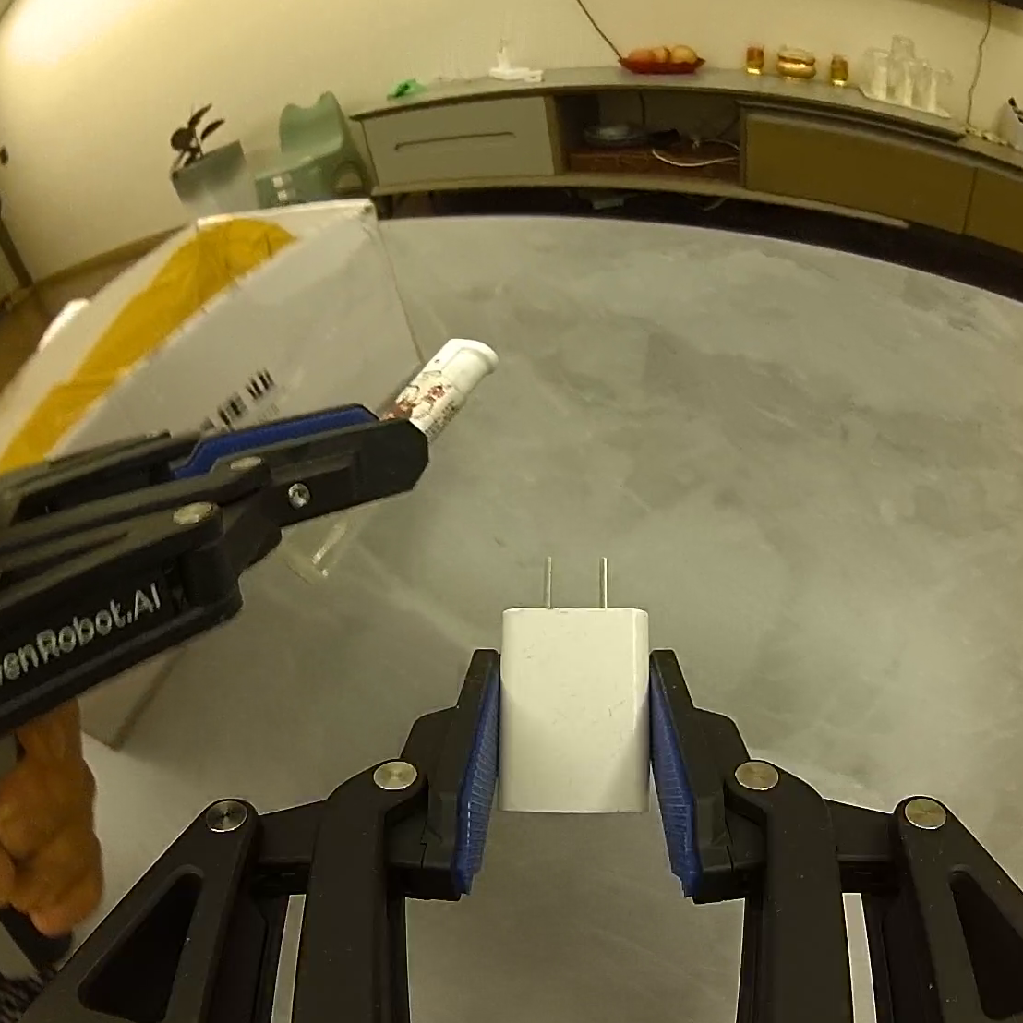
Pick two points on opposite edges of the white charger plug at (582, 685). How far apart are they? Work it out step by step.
Physical size ≈ 2.9 cm
Edge pixels: (500, 685), (648, 685)
Size in the image = 648 - 500 = 148 px
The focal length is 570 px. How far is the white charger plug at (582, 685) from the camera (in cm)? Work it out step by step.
Distance from the camera = focal length × physical size / size in the image = 570 × 2.9 / 148 = 11.2 cm
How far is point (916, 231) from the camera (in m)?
1.084
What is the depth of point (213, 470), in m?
0.097
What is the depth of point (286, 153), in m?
1.577
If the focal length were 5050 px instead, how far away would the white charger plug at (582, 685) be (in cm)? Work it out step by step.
Distance from the camera = focal length × physical size / size in the image = 5050 × 2.9 / 148 = 99.0 cm
